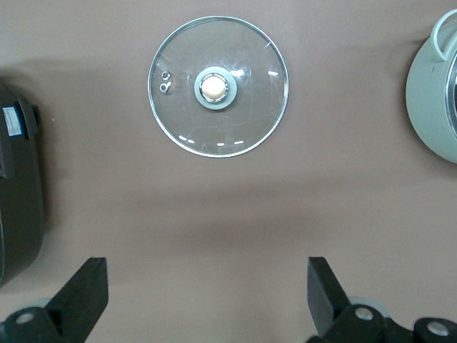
Q: Up or down in the image to point at the pot located at (432, 114)?
A: up
Q: Looking at this frame, how far are the fingertips from the lid located at (217, 86)?
A: about 390 mm
Q: how far ahead along the gripper direction is the pot located at (432, 114)
A: about 328 mm
Q: Which direction and how far sideways to align the fingertips with the pot located at (432, 114)?
A: right by 301 mm
